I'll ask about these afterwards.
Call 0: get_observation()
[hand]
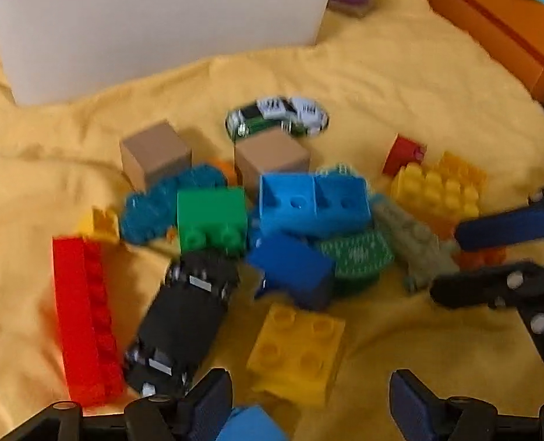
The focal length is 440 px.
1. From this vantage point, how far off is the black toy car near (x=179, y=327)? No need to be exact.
approx. 16 cm
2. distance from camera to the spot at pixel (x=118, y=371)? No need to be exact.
approx. 15 cm
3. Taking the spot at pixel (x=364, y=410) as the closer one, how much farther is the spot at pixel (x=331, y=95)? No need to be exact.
approx. 14 cm
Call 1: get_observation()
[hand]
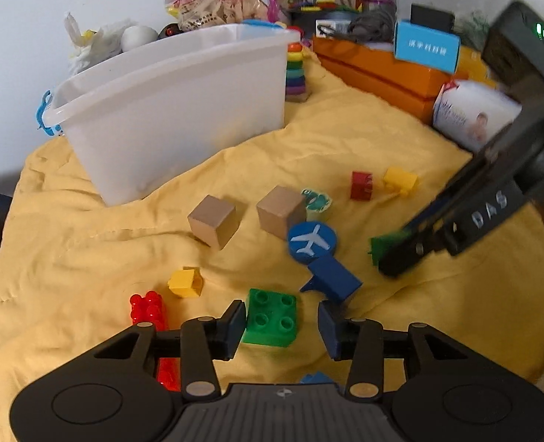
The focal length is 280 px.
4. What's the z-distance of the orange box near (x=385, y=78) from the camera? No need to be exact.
approx. 39 cm
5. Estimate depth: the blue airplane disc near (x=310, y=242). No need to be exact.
approx. 21 cm
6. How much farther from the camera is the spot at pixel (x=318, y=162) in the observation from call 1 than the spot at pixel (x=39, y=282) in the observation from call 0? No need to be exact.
10 cm
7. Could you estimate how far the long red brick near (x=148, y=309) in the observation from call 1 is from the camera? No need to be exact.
approx. 16 cm
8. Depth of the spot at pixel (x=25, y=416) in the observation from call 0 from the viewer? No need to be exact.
approx. 14 cm
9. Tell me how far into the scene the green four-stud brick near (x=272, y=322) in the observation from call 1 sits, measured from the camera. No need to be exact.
approx. 15 cm
